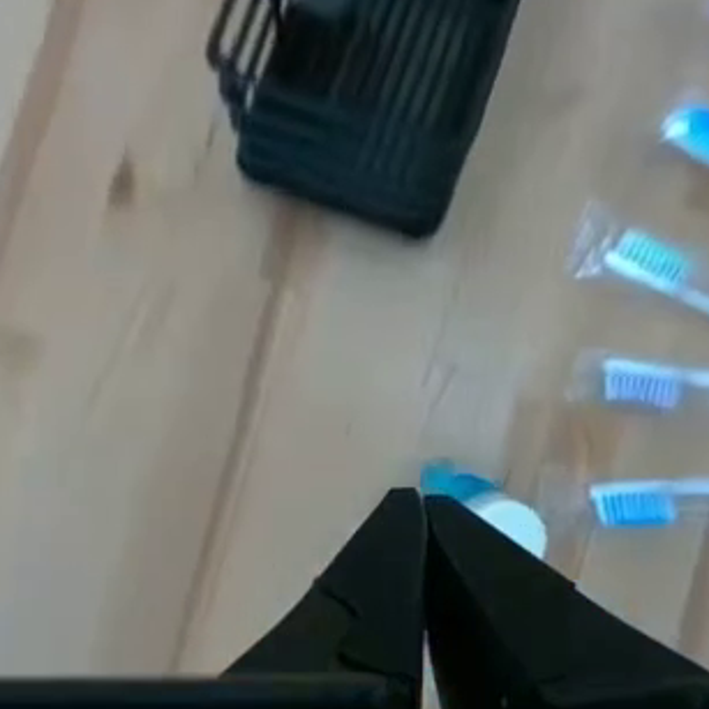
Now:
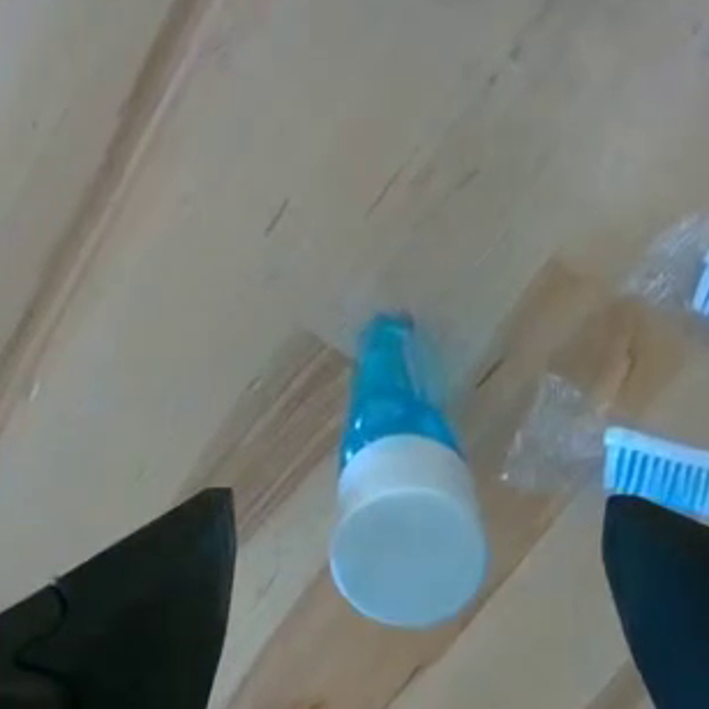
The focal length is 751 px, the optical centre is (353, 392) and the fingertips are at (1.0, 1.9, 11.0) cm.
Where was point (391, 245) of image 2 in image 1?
[420, 420]
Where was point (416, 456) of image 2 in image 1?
[498, 495]
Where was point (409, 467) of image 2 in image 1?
[499, 498]
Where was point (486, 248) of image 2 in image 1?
[476, 405]
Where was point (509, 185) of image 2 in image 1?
[476, 367]
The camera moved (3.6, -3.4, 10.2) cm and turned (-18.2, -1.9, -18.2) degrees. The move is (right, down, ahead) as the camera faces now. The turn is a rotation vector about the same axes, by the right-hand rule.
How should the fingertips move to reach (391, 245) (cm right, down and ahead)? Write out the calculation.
In image 1: (420, 420)
Lens distortion: small
With the camera's turn undone = (420, 420) rotated by (18.2, 1.9, 18.2) degrees = (474, 205)
Disparity in x = 474 - 391 = 83 px
Pixels from centre = 474 - 353 = 121 px
Depth = (focal length * move right - pixels from centre * move ahead) / disparity = (751 * 3.6 - 121 * 10.2) / 83 = (2703.6 - 1234.2) / 83 = 1469.4 / 83 = 17.7 cm
Right of the camera = (x - centre x) * depth / focal length = (391 - 353) * 17.7 / 751 = 0.9 cm
Down from the camera = (y - centre y) * depth / focal length = (245 - 392) * 17.7 / 751 = -3.5 cm
Offset = (right, down, depth) - fingertips = (0.9, -3.5, 17.7) - (1.0, 1.9, 11.0) = (-0.1, -5.4, 6.7) cm
Between the fingers? no
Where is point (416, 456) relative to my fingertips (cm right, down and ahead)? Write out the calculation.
In image 1: (498, 495)
Lens distortion: small
With the camera's turn undone = (498, 495) rotated by (18.2, 1.9, 18.2) degrees = (522, 303)
Disparity in y = 303 - 456 = -153 px
Pixels from centre = 303 - 392 = -89 px
Depth = (focal length * move down - pixels from centre * move ahead) / disparity = (751 * (-3.4) - (-89) * 10.2) / (-153) = (-2553.4 - (-907.8)) / (-153) = -1645.6 / (-153) = 10.8 cm
Right of the camera = (x - centre x) * depth / focal length = (416 - 353) * 10.8 / 751 = 0.9 cm
Down from the camera = (y - centre y) * depth / focal length = (456 - 392) * 10.8 / 751 = 0.9 cm
Offset = (right, down, depth) - fingertips = (0.9, 0.9, 10.8) - (1.0, 1.9, 11.0) = (-0.1, -1.0, -0.2) cm
Between the fingers? maybe
